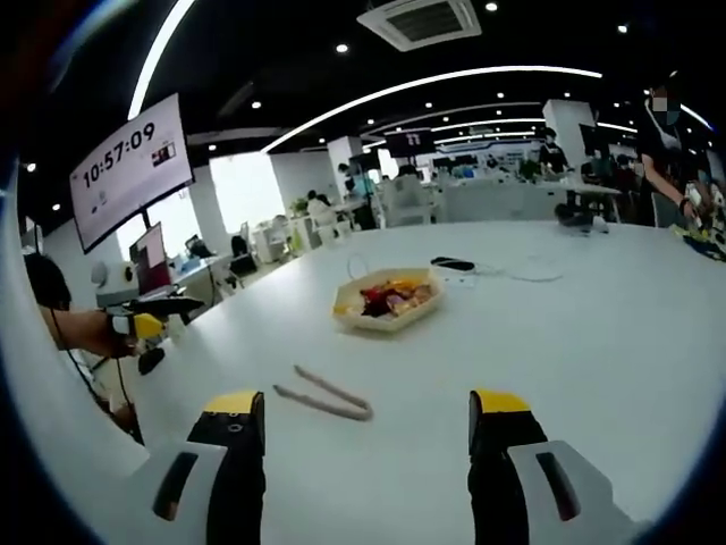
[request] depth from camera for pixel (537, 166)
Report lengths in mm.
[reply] 2166
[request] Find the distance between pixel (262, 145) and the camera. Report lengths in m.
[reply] 4.726
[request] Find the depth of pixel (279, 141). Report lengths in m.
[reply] 4.557
